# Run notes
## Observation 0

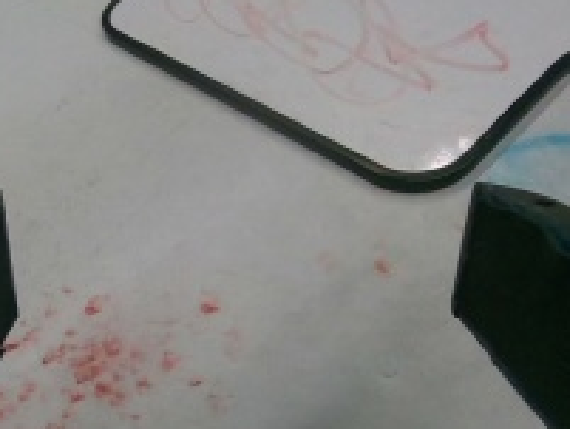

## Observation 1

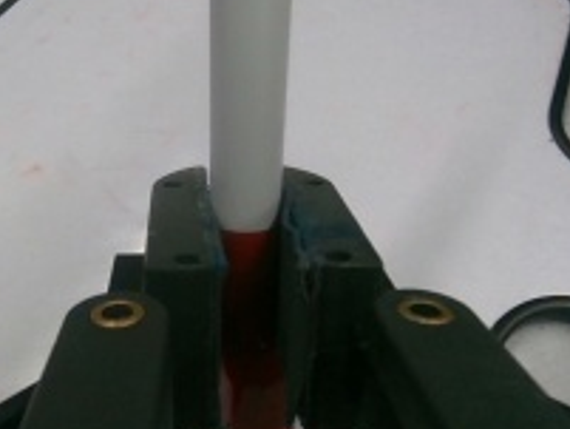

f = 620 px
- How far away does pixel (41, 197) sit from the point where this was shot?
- Approximately 141 millimetres.
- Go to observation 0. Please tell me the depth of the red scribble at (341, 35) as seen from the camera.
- Approximately 219 millimetres.
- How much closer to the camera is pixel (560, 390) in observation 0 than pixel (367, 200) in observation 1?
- 59 millimetres.
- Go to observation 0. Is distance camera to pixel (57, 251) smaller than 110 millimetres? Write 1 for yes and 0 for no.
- 0
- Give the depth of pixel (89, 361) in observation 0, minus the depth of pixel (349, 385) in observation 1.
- 73 millimetres.
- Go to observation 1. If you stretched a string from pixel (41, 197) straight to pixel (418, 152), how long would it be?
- Approximately 93 millimetres.
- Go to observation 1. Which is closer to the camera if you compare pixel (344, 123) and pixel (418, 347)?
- Pixel (418, 347).
